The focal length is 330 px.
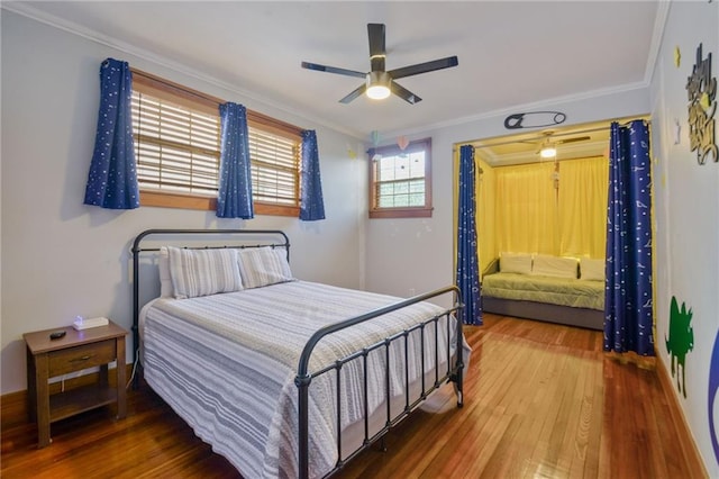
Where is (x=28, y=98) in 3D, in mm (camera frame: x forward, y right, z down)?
(2111, -2135, -910)

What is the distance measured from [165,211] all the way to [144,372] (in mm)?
1261

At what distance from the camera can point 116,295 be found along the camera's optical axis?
2.48 meters

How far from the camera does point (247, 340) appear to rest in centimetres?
158

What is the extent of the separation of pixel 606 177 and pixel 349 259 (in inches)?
154

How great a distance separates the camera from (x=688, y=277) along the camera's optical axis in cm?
178

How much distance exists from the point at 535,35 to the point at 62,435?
4.02 metres

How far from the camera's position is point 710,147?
4.41 ft

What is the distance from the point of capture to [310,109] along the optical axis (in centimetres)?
382

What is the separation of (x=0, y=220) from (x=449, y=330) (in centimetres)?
292

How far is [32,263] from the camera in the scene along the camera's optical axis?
6.96 feet

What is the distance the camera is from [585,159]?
493cm

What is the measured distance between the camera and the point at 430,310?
214cm

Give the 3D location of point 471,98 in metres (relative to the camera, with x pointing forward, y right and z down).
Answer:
(3.47, 1.18, -1.49)

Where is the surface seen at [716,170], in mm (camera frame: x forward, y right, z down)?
(1288, 1404, -272)

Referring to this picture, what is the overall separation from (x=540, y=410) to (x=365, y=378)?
4.70ft

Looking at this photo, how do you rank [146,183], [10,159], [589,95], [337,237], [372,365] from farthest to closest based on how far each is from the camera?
1. [337,237]
2. [589,95]
3. [146,183]
4. [10,159]
5. [372,365]

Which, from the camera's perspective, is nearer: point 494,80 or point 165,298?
point 165,298

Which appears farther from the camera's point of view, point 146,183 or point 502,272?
point 502,272

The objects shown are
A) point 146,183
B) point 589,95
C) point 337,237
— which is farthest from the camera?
point 337,237

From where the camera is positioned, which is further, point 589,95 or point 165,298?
point 589,95

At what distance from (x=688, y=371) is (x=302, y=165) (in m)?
3.66

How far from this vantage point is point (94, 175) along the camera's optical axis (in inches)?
90.0
